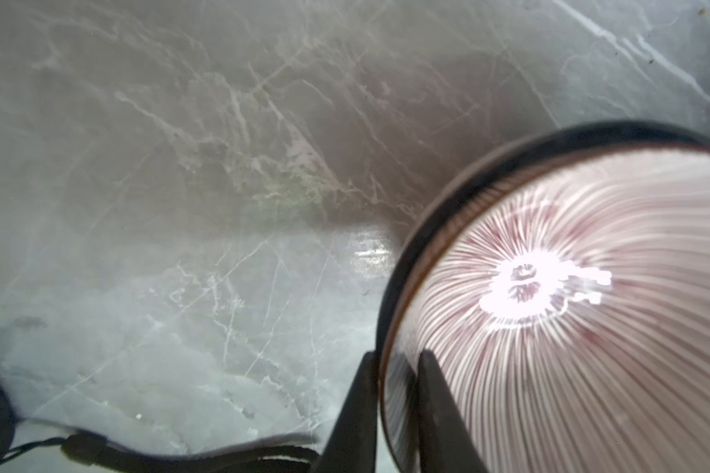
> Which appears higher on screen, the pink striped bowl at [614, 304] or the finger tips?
the pink striped bowl at [614, 304]
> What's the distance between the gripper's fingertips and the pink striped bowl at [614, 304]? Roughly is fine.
9 centimeters
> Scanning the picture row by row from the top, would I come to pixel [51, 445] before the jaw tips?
no
